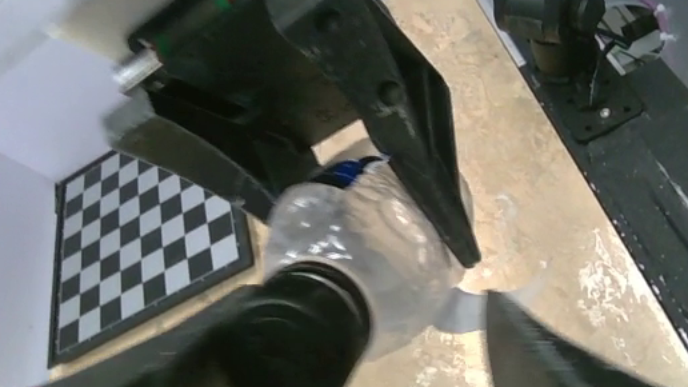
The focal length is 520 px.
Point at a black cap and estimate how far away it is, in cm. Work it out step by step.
Location: (294, 347)
Endpoints: (250, 304), (348, 376)
Size in pixels = sqrt((348 - 250)**2 + (376 - 304)**2) = 122 px
Real size ~ 2.6 cm
Depth = focal length * real size / size in pixels = 520 * 2.6 / 122 = 11.1 cm
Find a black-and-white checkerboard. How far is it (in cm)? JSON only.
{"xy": [146, 240], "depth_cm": 68.3}
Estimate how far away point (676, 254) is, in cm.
44.1
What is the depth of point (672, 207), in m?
0.457
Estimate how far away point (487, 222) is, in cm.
52.7
